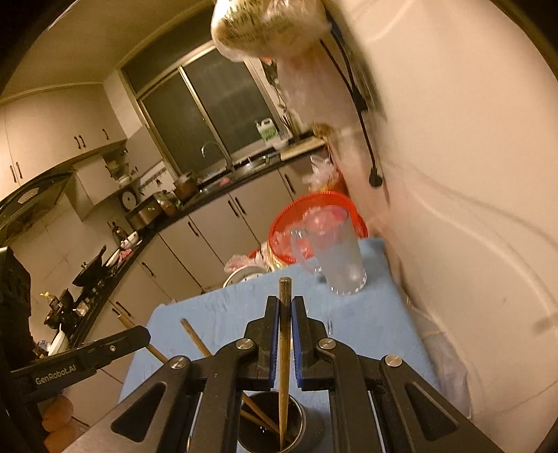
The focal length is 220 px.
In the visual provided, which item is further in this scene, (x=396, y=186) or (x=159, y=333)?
(x=159, y=333)

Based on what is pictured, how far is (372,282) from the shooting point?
0.38 meters

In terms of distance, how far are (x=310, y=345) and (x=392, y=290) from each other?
32.5 cm

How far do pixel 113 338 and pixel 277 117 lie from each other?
187.6 centimetres

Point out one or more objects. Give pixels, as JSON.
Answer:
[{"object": "metal cup", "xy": [300, 418]}, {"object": "chopstick", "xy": [284, 352]}]

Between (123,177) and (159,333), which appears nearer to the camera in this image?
(159,333)

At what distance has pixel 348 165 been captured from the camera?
2.791 ft

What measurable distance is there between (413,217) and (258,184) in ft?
3.56

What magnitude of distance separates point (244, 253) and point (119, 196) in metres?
1.42

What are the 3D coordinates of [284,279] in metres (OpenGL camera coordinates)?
(0.002, -0.019, -0.119)

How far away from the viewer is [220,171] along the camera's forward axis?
5.944 feet

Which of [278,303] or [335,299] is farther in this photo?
[335,299]

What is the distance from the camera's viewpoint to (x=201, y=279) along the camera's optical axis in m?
1.82

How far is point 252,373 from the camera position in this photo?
68 mm

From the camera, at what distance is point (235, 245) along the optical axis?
161.4cm

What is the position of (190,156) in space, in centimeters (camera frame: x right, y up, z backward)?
(-88.0, 86.4, -180.7)

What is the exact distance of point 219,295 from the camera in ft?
1.80

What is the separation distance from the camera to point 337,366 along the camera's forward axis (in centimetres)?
6.8
